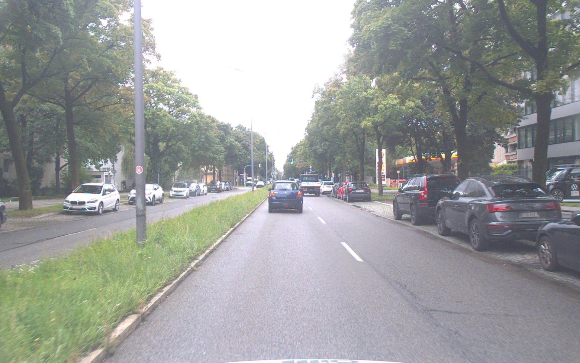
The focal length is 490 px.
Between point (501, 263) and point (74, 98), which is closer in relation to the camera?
point (501, 263)

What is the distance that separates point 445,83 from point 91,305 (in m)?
19.3

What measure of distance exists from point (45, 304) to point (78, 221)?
19610 mm

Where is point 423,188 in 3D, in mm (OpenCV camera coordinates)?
(4445, 344, 16914)

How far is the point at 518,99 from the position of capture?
1520 centimetres

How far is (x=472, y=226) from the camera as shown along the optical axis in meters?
12.0

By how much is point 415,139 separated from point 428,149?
2.58 m

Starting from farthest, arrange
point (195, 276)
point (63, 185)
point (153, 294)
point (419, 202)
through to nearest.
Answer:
point (63, 185) > point (419, 202) > point (195, 276) > point (153, 294)

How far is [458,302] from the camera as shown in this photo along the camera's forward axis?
637cm

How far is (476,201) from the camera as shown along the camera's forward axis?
11747 millimetres

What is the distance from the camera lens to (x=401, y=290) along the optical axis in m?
6.97

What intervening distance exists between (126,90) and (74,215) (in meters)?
12.4

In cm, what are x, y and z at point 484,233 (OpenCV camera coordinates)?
(435, 120, 1119)

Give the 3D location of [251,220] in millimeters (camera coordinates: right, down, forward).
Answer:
(-1700, 1538, 19051)

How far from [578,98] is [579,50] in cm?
3450

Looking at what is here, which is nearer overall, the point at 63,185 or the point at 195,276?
the point at 195,276

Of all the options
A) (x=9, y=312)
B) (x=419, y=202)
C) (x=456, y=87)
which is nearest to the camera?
(x=9, y=312)

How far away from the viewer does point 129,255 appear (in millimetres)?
6427

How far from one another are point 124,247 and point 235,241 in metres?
4.66

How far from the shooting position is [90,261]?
6.59 metres

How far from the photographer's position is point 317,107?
48404 mm

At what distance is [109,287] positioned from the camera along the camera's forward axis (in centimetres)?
559

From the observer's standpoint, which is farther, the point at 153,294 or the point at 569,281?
the point at 569,281
